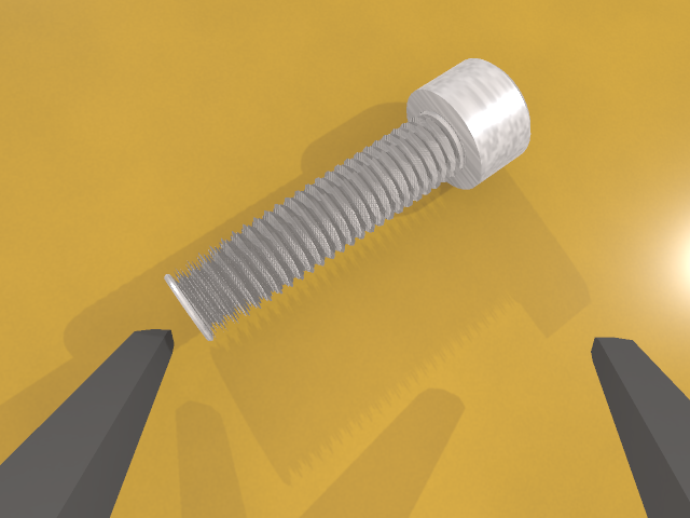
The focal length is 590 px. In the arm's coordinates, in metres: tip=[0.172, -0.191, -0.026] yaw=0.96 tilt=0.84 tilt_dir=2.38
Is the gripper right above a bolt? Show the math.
Bolt: at (366, 191)
Where the gripper would land if it went straight down: (368, 348)
Error right in the image ≈ -0.005 m
Error up in the image ≈ 0.030 m
Image right, in the arm's axes = (cos(yaw), sin(yaw)) = (cos(0.96), sin(0.96)) = (0.574, 0.819)
Image up, in the arm's axes = (-sin(yaw), cos(yaw)) = (-0.819, 0.574)
Move = error right · image right + error up · image up = -0.005 · (0.574, 0.819) + 0.030 · (-0.819, 0.574) = (-0.027, 0.013) m
New position = tip + move = (0.172, -0.191) + (-0.027, 0.013) = (0.145, -0.178) m
Length of the move = √((-0.027)² + 0.013²) = 0.030 m
Lined up (within 0.02 m)? 0.030 ≥ 0.02, so no
